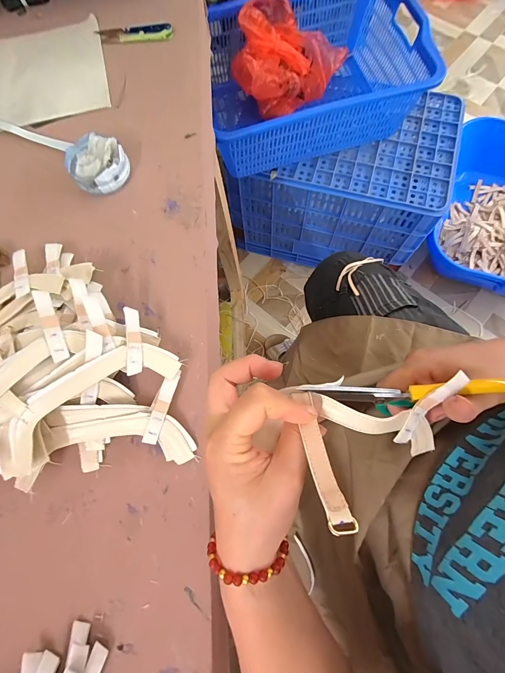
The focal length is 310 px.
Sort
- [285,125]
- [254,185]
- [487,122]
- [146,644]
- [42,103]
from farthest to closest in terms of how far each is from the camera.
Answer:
[487,122], [254,185], [285,125], [42,103], [146,644]

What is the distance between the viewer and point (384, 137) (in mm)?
777

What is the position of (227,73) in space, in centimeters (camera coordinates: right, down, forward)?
(-6.8, -72.7, 85.2)

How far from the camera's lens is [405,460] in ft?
0.949

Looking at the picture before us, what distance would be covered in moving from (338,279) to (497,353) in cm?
31.3

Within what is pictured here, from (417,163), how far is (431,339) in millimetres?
583

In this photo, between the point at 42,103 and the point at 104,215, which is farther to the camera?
the point at 42,103

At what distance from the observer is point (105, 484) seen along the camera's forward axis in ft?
0.971

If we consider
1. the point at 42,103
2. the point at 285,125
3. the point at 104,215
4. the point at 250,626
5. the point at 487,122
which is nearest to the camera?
the point at 250,626

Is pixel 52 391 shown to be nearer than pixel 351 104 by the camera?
Yes

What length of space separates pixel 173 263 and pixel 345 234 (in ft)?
2.267

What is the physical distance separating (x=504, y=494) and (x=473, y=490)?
1.02 inches

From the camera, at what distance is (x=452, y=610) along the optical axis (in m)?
0.193

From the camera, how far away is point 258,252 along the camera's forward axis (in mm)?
1128

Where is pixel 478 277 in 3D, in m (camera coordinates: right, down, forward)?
(0.648, -0.170, 0.887)

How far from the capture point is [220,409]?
21.2cm

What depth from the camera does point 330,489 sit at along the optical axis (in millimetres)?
181

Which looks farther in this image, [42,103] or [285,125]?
[285,125]

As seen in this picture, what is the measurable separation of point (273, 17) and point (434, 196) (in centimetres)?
58.4

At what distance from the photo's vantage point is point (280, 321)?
106.8cm

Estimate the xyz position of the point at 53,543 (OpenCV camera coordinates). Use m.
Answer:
(-0.186, 0.192, 0.288)

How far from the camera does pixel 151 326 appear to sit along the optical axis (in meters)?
0.342

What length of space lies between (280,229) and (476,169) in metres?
0.759
